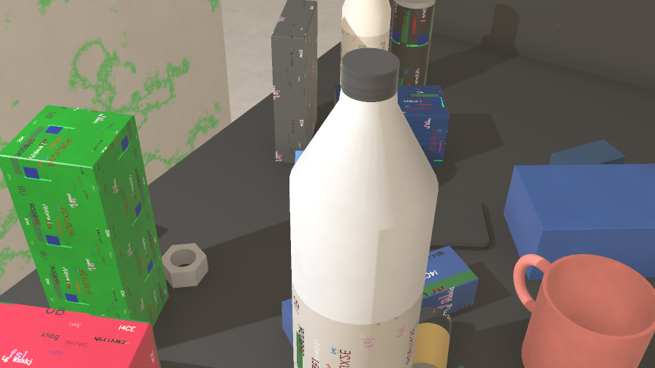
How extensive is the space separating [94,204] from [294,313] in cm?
16.3

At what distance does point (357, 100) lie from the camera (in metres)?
0.349

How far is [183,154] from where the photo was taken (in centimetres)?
138.4

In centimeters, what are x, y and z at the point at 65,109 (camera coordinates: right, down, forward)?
(-20.0, -5.7, 51.4)

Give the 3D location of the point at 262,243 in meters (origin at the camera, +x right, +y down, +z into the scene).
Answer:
(-0.067, 0.061, 0.693)

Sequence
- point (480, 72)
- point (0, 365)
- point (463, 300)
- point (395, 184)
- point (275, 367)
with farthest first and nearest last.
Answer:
point (480, 72)
point (463, 300)
point (275, 367)
point (0, 365)
point (395, 184)

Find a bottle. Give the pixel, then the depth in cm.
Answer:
(360, 226), 36.4 cm

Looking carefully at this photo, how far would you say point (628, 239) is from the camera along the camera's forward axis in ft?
2.061

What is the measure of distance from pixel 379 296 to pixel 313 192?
7.7cm

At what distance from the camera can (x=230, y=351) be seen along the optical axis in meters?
0.584

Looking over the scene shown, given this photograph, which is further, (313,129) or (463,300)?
(313,129)

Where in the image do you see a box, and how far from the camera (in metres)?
(88, 212), 0.484 metres

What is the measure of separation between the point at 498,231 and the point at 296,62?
0.919 feet

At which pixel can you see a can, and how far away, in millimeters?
[411, 39], 874 millimeters

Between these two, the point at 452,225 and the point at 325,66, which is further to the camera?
the point at 325,66

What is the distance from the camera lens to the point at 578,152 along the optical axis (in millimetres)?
734

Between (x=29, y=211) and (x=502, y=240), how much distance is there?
0.453 m

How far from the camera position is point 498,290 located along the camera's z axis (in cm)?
64.5

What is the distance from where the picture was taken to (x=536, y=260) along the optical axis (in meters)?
0.573

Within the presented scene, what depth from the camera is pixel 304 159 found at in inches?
15.16
